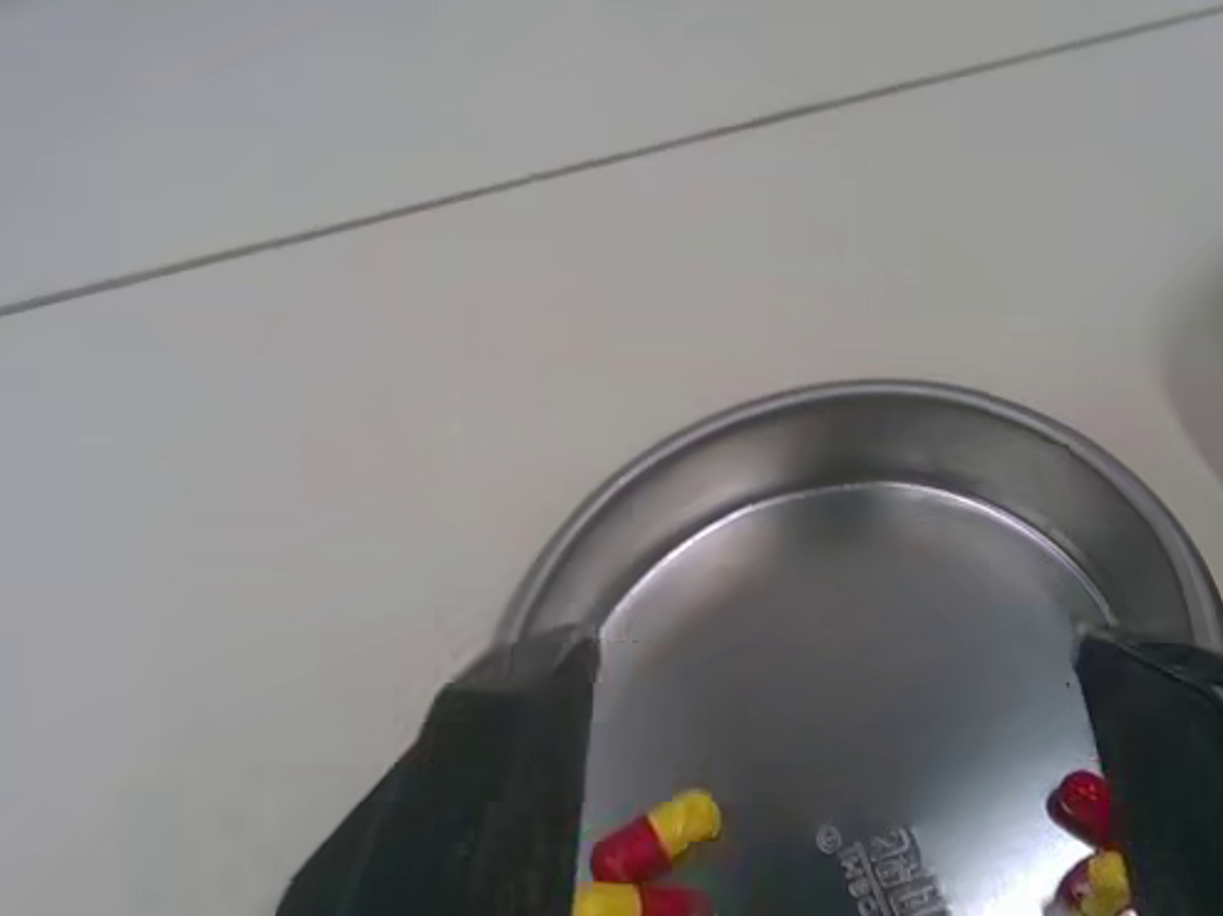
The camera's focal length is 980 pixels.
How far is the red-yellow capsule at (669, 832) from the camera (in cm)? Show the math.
Physical span: about 2.1 cm
Endpoints: (596, 878), (716, 804)
Apparent span = sqrt((716 - 596)^2 + (878 - 804)^2) = 141 px
Depth = focal length * physical span / apparent span = 980 * 2.1 / 141 = 14.6 cm
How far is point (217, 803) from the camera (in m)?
0.160
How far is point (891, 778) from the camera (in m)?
0.155
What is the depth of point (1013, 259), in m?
0.220
